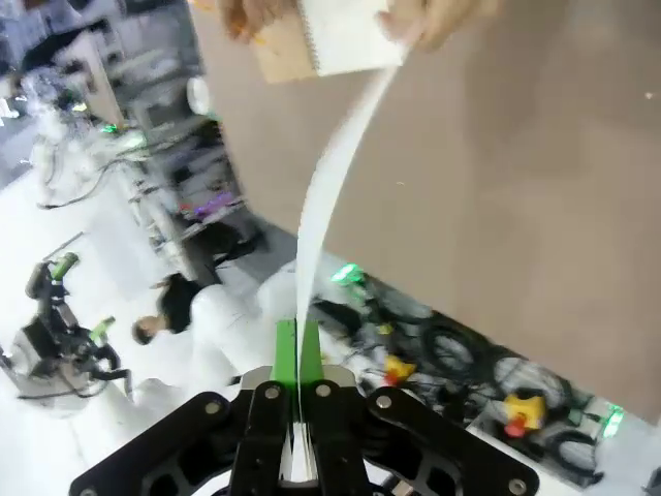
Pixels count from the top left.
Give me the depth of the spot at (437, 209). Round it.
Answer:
The camera is 46 cm from the spot at (437, 209).
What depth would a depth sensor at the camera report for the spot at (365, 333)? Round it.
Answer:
Looks like 112 cm.
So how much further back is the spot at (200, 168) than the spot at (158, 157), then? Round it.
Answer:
31 cm, approximately.
